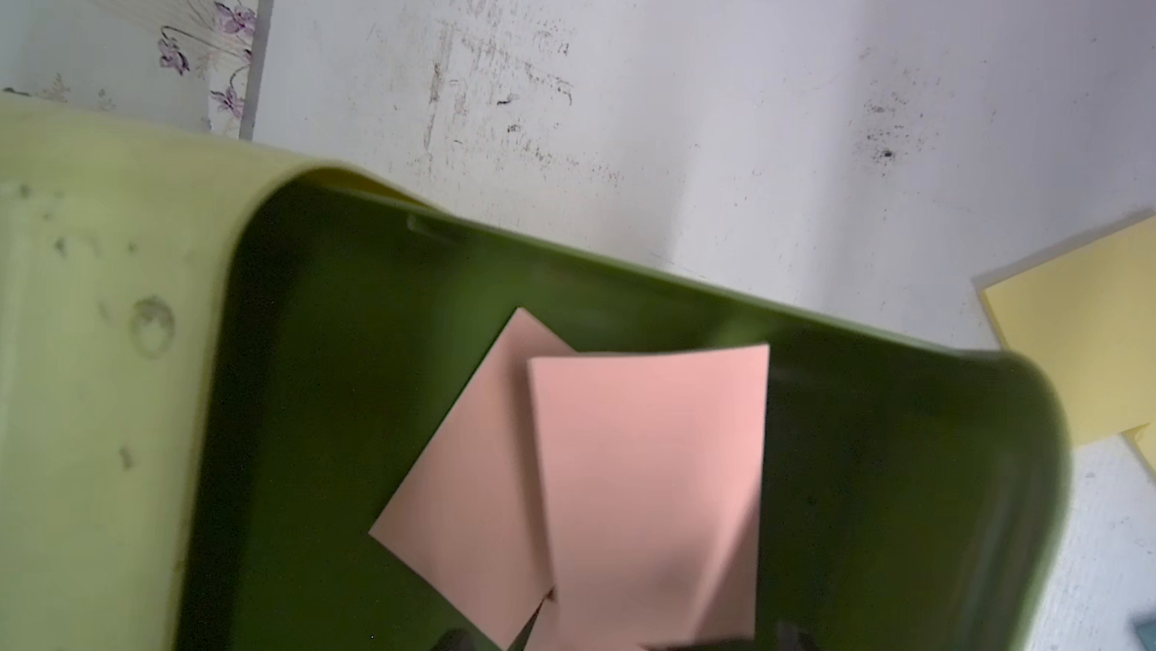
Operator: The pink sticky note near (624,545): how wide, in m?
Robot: 0.055
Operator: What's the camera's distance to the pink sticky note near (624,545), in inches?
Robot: 5.1
